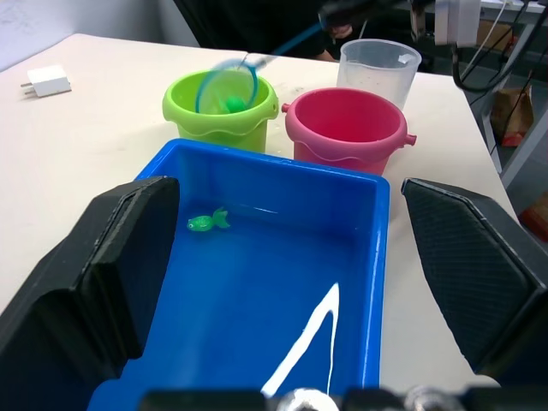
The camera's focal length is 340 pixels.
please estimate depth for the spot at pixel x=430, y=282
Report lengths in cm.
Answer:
8.5 centimeters
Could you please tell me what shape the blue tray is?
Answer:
The blue tray is rectangular with rounded corners.
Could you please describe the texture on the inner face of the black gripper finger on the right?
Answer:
A fine, grid-like texture
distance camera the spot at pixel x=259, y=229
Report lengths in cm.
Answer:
29.5 centimeters
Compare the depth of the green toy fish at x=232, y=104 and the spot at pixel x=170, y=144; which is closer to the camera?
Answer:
The spot at pixel x=170, y=144
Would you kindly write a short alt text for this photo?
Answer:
A robot gripper's view of a tabletop with a blue tray holding a small green toy fish, next to green and pink buckets and a clear plastic cup.
